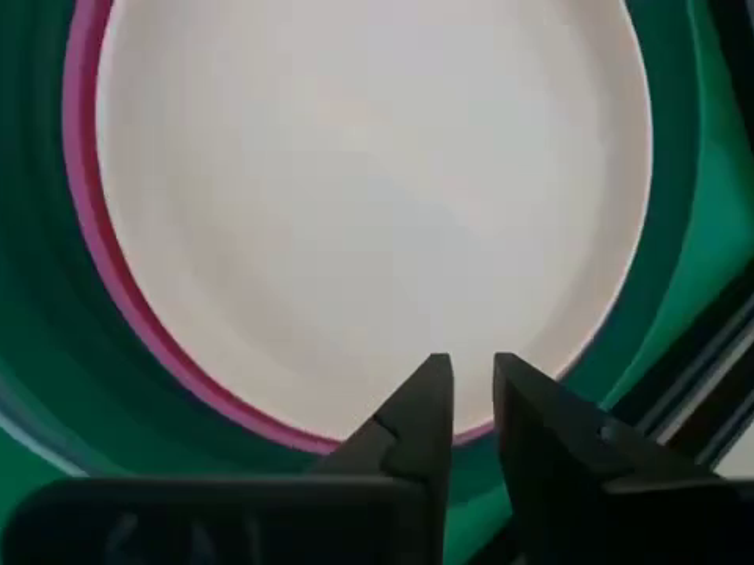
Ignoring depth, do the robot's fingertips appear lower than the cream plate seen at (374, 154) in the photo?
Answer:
Yes.
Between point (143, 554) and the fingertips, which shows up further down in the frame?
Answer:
In the frame, point (143, 554) appears further down.
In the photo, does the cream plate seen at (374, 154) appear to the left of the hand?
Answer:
Yes.
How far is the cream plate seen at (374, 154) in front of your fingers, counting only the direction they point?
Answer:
2.5 in in the pointing direction.
